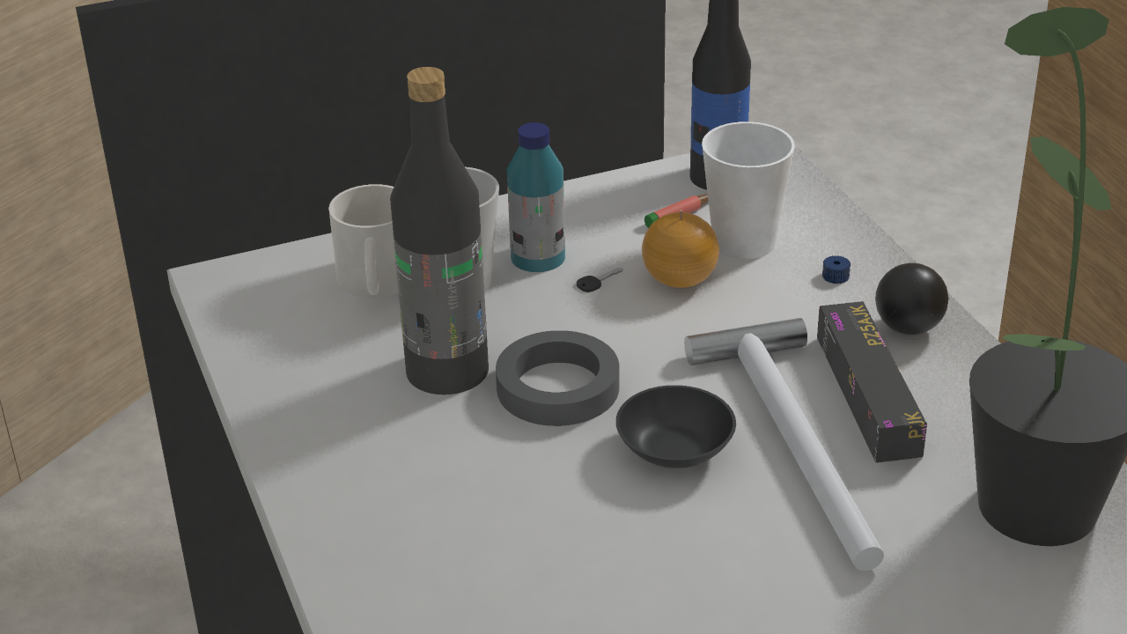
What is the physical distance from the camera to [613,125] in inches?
90.33

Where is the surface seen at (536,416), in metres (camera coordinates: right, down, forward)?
(-0.024, 0.088, 1.547)

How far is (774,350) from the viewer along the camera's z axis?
1.622 meters

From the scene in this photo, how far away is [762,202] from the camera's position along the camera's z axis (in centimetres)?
171.4

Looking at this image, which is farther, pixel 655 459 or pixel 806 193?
pixel 806 193

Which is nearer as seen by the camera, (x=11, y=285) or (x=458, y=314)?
(x=458, y=314)

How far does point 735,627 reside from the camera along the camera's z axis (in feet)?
4.408

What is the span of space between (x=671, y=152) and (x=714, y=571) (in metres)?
2.457

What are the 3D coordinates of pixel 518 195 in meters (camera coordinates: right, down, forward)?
(-0.044, -0.117, 1.704)

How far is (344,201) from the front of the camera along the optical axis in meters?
1.730

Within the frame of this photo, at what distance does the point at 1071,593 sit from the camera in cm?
136.6

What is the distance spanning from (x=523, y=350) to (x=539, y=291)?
0.133 m

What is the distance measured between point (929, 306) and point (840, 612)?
1.202 ft

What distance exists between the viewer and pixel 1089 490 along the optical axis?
136.7 centimetres

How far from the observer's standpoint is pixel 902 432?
4.865 feet

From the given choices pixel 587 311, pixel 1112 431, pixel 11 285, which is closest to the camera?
pixel 1112 431

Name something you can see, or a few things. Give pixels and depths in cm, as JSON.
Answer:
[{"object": "ball", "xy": [911, 298], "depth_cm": 160.6}, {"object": "hammer", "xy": [791, 423], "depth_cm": 150.7}]

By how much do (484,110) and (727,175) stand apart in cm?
58.4
